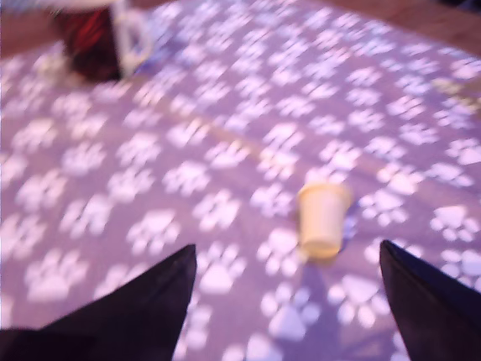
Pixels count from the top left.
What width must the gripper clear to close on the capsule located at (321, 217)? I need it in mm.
About 28 mm across.

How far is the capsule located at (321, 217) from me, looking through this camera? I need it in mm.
The depth is 243 mm.

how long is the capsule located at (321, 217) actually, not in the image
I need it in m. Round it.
About 0.05 m, I think.

